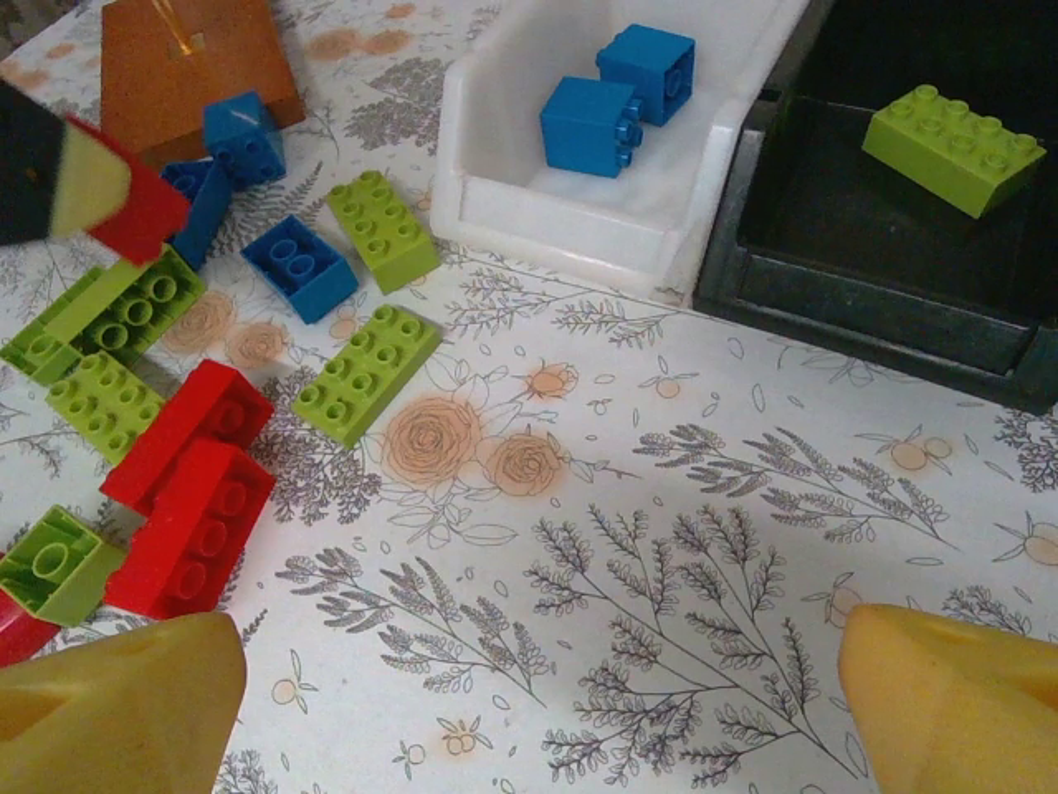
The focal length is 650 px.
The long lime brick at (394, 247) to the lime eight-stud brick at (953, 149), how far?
24.7 centimeters

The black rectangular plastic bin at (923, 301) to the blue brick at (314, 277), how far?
24.7 centimeters

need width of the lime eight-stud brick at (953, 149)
3.7 centimeters

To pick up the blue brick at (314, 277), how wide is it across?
3.1 centimeters

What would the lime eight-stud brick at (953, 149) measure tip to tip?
6.6 centimeters

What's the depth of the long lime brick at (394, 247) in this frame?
29.8 centimeters

